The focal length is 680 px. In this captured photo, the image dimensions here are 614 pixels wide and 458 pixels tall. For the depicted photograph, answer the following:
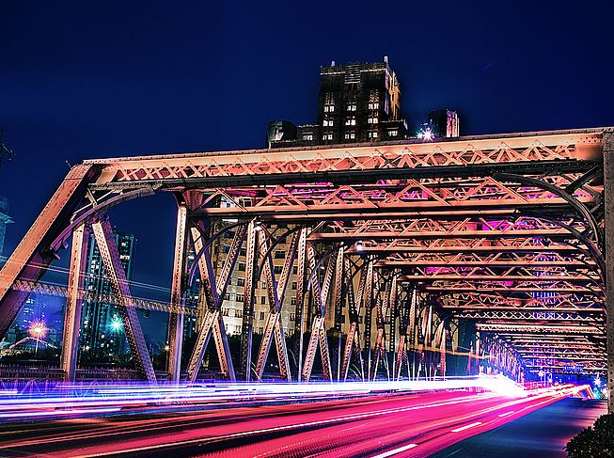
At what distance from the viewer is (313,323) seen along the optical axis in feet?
118

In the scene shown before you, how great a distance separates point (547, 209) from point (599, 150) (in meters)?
6.61

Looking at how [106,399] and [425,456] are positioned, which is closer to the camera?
[425,456]

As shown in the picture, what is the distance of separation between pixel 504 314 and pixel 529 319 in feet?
13.7

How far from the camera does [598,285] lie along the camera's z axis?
149 feet

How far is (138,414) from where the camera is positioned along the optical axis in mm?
21288

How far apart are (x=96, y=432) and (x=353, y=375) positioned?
41.2 meters

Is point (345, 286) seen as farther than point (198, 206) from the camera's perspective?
Yes

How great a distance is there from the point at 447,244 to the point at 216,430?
82.9ft

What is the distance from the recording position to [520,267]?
144ft

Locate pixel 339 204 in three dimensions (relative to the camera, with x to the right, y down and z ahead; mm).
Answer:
(1425, -1056, 29575)

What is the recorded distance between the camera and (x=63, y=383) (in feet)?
71.5

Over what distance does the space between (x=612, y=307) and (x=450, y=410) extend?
19.4 meters

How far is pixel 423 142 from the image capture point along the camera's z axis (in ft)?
71.2

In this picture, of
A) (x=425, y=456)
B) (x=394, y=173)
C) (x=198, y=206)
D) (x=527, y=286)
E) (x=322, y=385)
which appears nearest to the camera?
(x=425, y=456)

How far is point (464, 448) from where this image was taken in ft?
51.6

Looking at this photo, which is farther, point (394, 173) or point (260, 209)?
point (260, 209)

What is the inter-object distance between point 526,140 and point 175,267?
13249 mm

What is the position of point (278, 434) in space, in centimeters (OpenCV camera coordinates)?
(-71, 517, 1698)

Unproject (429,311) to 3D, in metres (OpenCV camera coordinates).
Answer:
(12.30, 8.34, 68.44)

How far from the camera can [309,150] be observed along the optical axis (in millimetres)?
23050

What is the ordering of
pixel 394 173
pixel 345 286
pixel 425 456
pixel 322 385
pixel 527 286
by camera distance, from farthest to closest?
pixel 527 286 → pixel 345 286 → pixel 322 385 → pixel 394 173 → pixel 425 456

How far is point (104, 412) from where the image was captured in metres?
21.0
